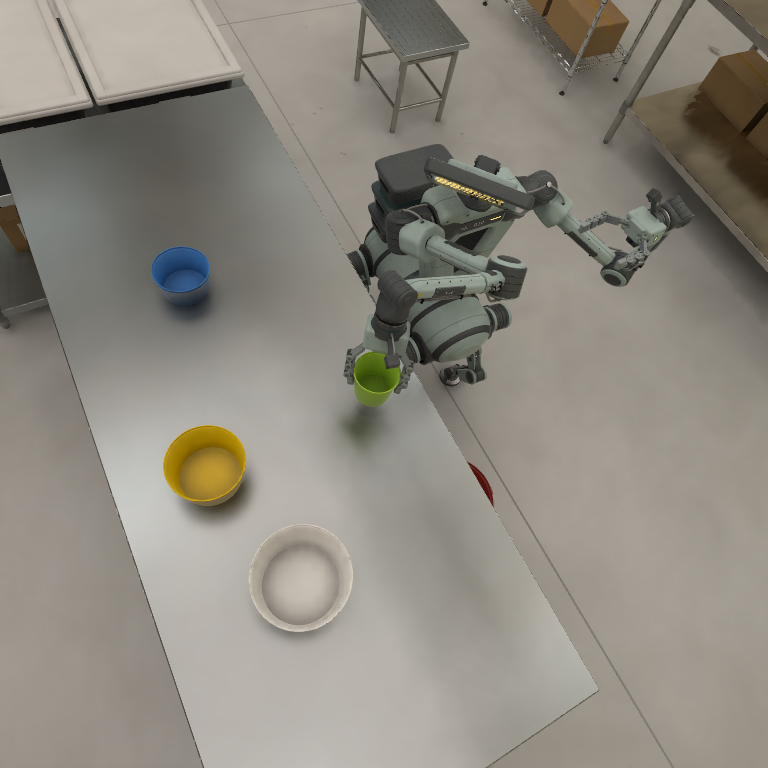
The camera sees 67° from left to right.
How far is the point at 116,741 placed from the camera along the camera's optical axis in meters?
1.70

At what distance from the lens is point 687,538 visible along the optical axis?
88.18 inches

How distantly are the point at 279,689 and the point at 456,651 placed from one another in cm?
34.1

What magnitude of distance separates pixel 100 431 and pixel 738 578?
2.27 meters

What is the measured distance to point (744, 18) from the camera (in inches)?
91.38

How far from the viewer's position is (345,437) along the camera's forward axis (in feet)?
4.22

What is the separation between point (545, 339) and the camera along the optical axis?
256.4cm

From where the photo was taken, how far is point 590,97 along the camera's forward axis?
3.38 metres

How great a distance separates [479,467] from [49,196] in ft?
5.44

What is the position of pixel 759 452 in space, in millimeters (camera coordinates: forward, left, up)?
(2460, -1600, -292)

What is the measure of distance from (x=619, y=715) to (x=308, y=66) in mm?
3316

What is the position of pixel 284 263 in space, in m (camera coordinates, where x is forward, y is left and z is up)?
(1.473, 0.254, 0.307)

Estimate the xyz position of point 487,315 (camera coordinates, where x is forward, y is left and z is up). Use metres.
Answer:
(1.906, -0.342, 0.226)

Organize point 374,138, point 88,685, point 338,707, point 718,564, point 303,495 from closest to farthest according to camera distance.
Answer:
point 338,707 → point 303,495 → point 88,685 → point 718,564 → point 374,138

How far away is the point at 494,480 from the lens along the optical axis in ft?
7.33

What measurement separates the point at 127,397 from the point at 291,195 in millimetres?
701

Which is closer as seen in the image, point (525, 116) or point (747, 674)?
point (747, 674)

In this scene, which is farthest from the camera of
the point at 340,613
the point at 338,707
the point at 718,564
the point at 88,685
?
the point at 718,564

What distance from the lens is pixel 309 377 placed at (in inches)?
52.76

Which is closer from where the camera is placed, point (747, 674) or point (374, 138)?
point (747, 674)

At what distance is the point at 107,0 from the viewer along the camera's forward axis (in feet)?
6.27

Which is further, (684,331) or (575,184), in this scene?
(575,184)

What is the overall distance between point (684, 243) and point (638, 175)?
0.48 m
